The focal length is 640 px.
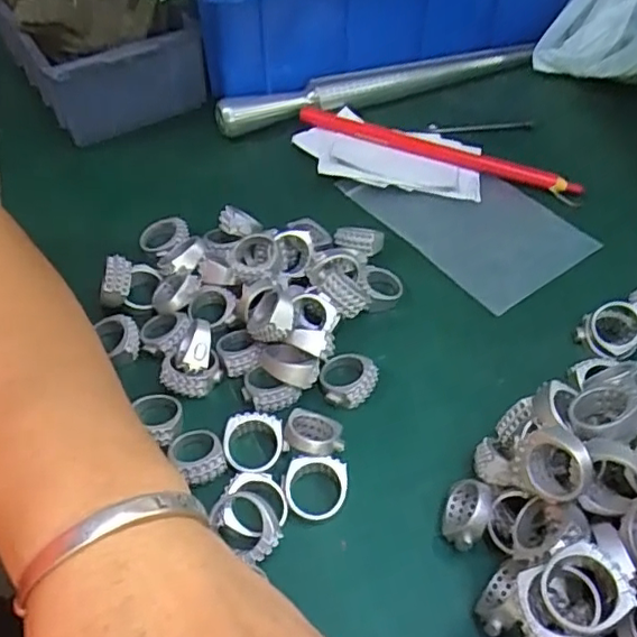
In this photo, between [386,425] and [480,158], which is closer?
[386,425]

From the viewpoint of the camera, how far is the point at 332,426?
0.254m

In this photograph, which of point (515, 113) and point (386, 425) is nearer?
point (386, 425)

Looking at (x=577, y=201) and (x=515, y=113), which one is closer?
(x=577, y=201)

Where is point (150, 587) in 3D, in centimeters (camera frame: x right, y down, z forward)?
(-4.2, 6.7, 16.1)

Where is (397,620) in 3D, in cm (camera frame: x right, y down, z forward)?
(2.6, 10.1, 21.6)

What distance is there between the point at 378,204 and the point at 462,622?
20.9cm

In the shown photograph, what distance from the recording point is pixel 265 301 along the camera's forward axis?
11.03 inches

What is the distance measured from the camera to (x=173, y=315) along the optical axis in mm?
291

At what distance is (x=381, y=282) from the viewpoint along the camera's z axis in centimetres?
30.5

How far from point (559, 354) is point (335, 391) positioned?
0.340 feet

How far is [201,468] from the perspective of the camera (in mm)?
243

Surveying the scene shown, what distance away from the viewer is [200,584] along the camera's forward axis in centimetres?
16.7

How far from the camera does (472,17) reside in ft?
1.343

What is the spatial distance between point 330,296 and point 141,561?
0.140 m

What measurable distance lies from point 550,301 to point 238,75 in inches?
8.68

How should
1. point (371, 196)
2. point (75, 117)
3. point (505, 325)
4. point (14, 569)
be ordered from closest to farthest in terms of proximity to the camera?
point (14, 569)
point (505, 325)
point (371, 196)
point (75, 117)

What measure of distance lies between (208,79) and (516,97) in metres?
0.195

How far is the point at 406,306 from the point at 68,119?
244 millimetres

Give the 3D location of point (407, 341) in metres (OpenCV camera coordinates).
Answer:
(0.040, 0.010, 0.291)

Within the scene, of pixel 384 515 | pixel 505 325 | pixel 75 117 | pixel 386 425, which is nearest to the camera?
pixel 384 515

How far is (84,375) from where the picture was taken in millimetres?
214

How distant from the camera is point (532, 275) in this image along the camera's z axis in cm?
31.6
